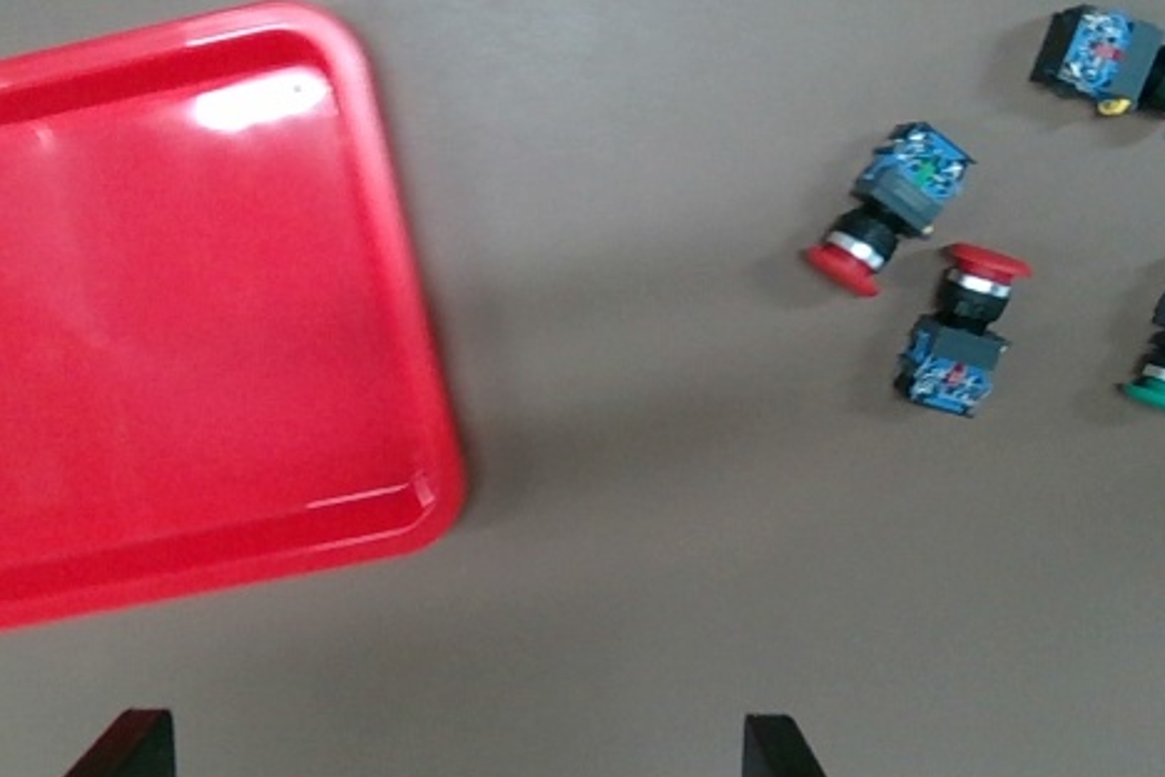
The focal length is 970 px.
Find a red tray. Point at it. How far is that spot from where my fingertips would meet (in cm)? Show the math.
Where the fingertips would meet: pixel (462, 734), depth: about 16.4 cm
Red tray: pixel (75, 344), depth: about 48.0 cm
Forward = object depth - fingertip depth = 48.0 - 16.4 = 31.6 cm
Right of the fingertips: about -21.3 cm
Down from the fingertips: about -7.5 cm
Straight-line distance = sqrt(forward^2 + right^2 + down^2) = sqrt(31.6^2 + (-21.3)^2 + (-7.5)^2) = 38.8 cm
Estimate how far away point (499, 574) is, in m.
0.510
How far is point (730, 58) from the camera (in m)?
0.450
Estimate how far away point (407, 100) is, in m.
0.453
